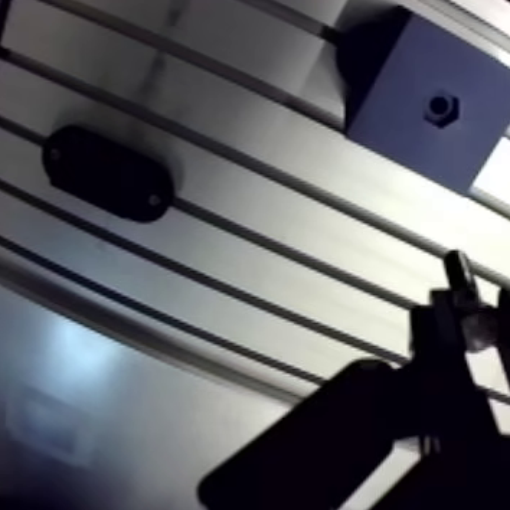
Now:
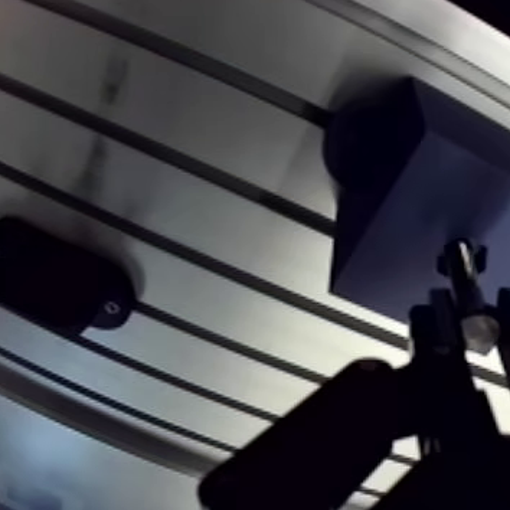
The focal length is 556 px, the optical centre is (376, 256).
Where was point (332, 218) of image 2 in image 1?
[341, 116]
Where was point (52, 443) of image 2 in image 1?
[78, 354]
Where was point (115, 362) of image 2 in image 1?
[148, 261]
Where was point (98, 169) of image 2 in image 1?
[156, 79]
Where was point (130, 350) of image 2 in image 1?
[164, 248]
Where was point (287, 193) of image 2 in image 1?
[307, 97]
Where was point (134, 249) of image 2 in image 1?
[178, 149]
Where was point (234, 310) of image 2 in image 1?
[257, 201]
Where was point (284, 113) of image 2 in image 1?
[307, 33]
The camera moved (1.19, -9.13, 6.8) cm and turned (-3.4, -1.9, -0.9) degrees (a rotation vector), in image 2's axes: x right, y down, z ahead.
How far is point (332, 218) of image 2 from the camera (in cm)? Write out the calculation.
Same point in image 1: (341, 116)
Lens distortion: small
Without the rotation = (341, 116) rotated by (3.4, 1.9, 0.9) degrees = (362, 80)
Parallax in y = 80 - 218 = -138 px
Pixels from centre = 80 - 256 = -176 px
Depth = (focal length × move down - pixels from centre × move ahead) / parallax = (556 × (-9.13) - (-176) × 6.8) / (-138) = (-5076.28 - (-1196.8)) / (-138) = -3879.48 / (-138) = 28.1 cm
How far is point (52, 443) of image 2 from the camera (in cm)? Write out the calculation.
Same point in image 1: (78, 354)
Lens distortion: too large to triangulate
Depth by eye ≈ 36.0 cm
